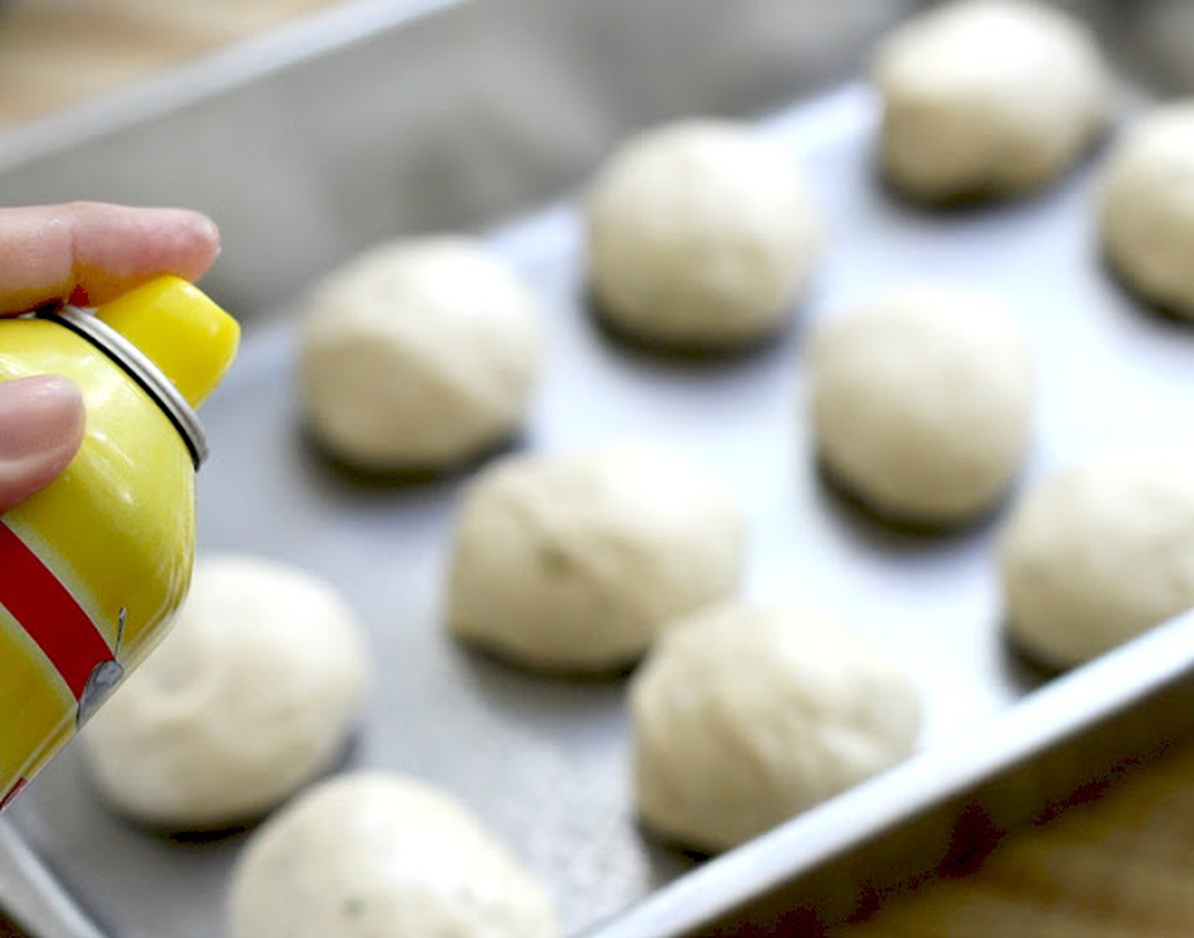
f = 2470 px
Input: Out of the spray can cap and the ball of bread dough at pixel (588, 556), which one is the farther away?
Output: The ball of bread dough.
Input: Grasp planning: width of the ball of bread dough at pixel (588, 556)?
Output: 69 mm.
